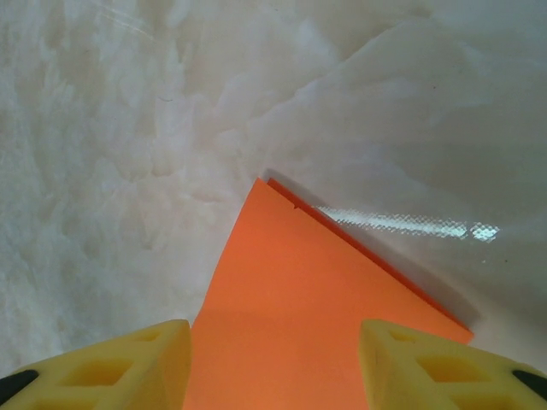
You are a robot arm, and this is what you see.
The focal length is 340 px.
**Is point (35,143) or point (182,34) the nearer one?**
Point (182,34)

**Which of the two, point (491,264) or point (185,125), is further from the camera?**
Point (185,125)

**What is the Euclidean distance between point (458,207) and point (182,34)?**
Around 15.9 centimetres

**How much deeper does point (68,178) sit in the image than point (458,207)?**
Around 14.8 centimetres

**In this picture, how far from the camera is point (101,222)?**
Around 23.0 centimetres

